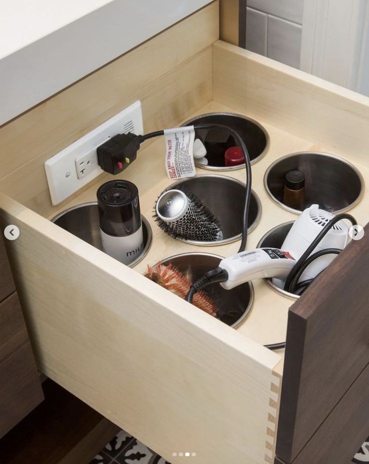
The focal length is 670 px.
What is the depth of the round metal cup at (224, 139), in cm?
115.4
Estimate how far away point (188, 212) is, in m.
0.954
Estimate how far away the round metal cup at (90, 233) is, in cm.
100.6
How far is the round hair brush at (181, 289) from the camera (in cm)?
88.3
